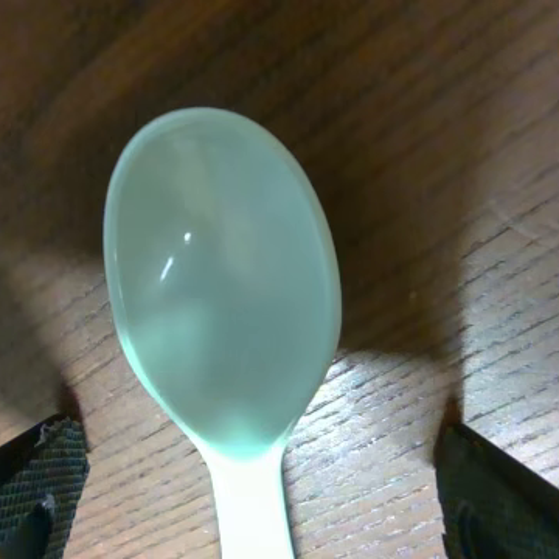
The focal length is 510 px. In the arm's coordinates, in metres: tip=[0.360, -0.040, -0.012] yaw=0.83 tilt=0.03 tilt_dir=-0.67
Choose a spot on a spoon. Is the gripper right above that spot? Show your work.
Spoon: at (222, 280)
Going straight down, the gripper lands at: (253, 462)
Error right in the image ≈ -0.005 m
Error up in the image ≈ 0.041 m
Image right, in the arm's axes = (cos(yaw), sin(yaw)) = (cos(0.83), sin(0.83)) = (0.675, 0.738)
Image up, in the arm's axes = (-sin(yaw), cos(yaw)) = (-0.738, 0.675)
Move = error right × image right + error up × image up = -0.005 × (0.675, 0.738) + 0.041 × (-0.738, 0.675) = (-0.034, 0.024) m
Goal = tip + move = (0.360, -0.040) + (-0.034, 0.024) = (0.326, -0.016) m
Length of the move = √((-0.034)² + 0.024²) = 0.042 m
Lined up (within 0.02 m)? 0.042 ≥ 0.02, so no
